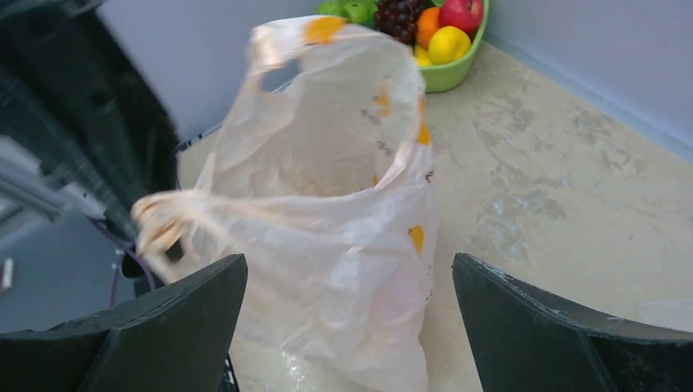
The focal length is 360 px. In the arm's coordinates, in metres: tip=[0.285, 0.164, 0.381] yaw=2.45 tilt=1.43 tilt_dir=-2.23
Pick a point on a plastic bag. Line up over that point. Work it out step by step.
Plastic bag: at (284, 204)
Where the gripper would land: (422, 384)
Gap right in the image ≈ -0.036 m
Gap up in the image ≈ 0.042 m
Image right, in the arm's axes = (cos(yaw), sin(yaw)) = (cos(2.45), sin(2.45)) = (-0.770, 0.638)
Image up, in the arm's axes = (-sin(yaw), cos(yaw)) = (-0.638, -0.770)
Move = gap right × image right + gap up × image up = -0.036 × (-0.770, 0.638) + 0.042 × (-0.638, -0.770) = (0.001, -0.055) m
Goal = tip + move = (0.285, 0.164) + (0.001, -0.055) = (0.286, 0.109) m
Length of the move = √(0.001² + (-0.055)²) = 0.055 m
Already lined up (within 0.02 m)? 0.055 ≥ 0.02, so no
